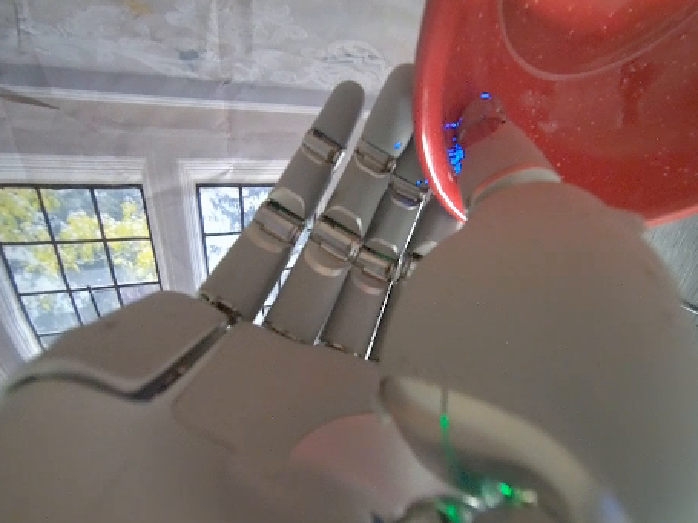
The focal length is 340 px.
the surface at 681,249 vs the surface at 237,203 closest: surface at 237,203
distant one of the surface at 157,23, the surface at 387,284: surface at 157,23
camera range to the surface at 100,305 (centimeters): 48.9
